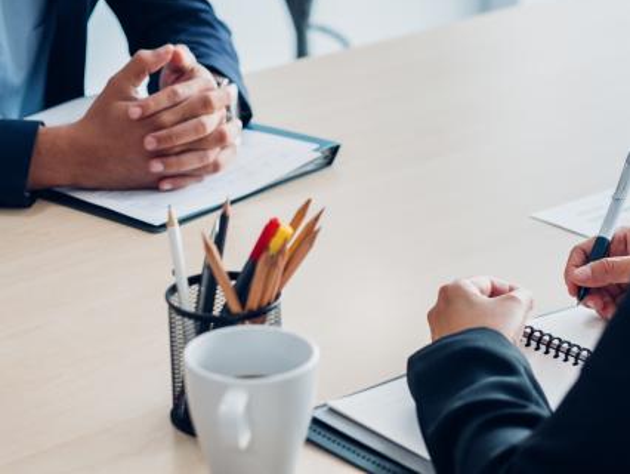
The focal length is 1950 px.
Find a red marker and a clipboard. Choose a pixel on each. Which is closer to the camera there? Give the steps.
Red marker: at (255, 258), depth ≈ 137.7 cm
Clipboard: at (130, 221), depth ≈ 183.5 cm
Compare the depths: 137.7 < 183.5
Closer to the camera: red marker
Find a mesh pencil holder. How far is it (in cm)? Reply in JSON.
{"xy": [197, 326], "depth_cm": 140.6}
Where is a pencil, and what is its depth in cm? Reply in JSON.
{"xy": [206, 286], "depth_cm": 141.7}
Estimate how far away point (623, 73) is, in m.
2.278
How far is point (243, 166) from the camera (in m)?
1.955
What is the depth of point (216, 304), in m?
1.428
